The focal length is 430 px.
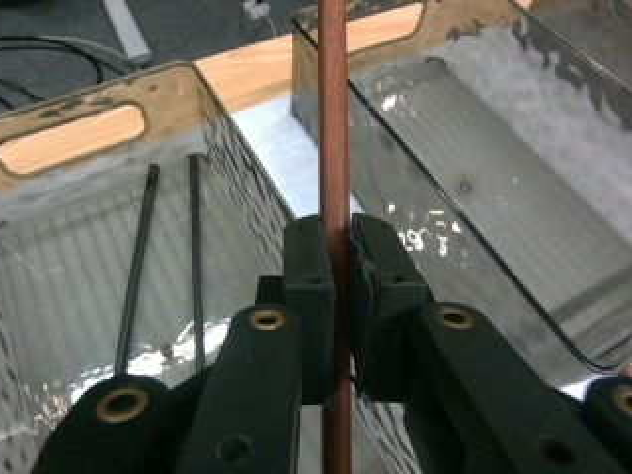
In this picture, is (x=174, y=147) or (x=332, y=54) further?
(x=174, y=147)

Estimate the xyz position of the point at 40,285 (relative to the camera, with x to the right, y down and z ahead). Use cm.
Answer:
(-16.2, 2.8, 24.3)

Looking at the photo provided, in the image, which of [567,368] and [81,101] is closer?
[567,368]

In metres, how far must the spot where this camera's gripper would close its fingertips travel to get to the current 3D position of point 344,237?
0.017

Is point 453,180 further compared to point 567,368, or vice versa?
point 453,180

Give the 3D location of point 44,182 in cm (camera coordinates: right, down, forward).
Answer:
(-16.9, -3.4, 25.7)

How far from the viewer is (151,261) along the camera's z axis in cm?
25.7

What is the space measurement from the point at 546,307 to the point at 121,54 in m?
1.407

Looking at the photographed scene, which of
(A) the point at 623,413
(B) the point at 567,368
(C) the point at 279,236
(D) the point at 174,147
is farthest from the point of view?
(D) the point at 174,147

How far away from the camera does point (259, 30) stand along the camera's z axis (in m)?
1.401

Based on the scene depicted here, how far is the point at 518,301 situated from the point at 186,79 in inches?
8.36

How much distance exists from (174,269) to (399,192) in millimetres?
140

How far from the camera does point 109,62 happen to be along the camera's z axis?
1.279 meters

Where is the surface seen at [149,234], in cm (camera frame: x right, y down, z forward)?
(-10.6, -0.2, 26.6)

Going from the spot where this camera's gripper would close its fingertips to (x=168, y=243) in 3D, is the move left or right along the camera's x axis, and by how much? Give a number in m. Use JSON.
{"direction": "left", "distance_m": 0.096}

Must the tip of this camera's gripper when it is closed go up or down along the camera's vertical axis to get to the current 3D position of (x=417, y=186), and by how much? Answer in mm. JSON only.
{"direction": "up", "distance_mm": 34}

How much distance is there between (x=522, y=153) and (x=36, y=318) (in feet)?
1.139

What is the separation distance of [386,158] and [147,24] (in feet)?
4.683

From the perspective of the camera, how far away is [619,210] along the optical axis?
29.7cm

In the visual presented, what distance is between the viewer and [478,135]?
0.339 m

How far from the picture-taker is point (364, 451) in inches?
8.49

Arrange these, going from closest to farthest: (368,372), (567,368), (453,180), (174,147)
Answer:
1. (368,372)
2. (567,368)
3. (174,147)
4. (453,180)

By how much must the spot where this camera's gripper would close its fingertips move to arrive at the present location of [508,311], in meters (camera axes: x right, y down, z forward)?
(0.084, 0.026, 0.086)

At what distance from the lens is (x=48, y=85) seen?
1214mm

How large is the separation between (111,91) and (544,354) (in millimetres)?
254

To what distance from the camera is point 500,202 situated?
1.006 ft

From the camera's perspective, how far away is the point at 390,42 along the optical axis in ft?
1.128
